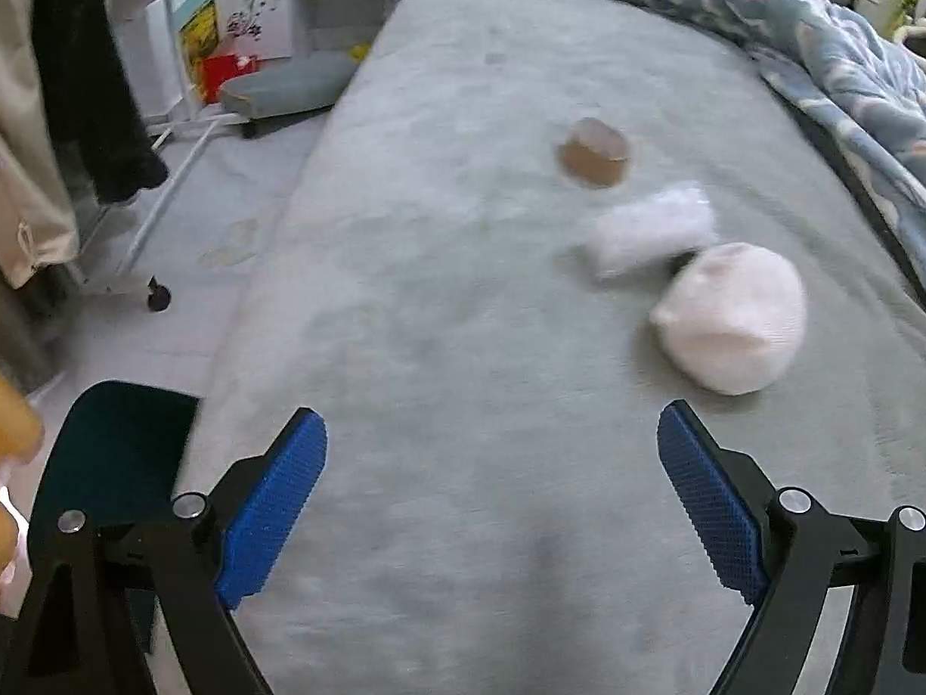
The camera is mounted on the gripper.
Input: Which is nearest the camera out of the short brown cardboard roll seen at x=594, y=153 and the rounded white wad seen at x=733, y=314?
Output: The rounded white wad
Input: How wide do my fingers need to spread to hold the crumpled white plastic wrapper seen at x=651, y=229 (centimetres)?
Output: 3.2 centimetres
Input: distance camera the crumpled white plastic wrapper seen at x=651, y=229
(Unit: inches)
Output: 8.3 inches
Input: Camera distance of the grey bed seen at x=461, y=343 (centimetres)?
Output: 19.3 centimetres
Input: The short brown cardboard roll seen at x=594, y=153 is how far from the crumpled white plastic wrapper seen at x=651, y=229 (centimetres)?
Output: 9.6 centimetres
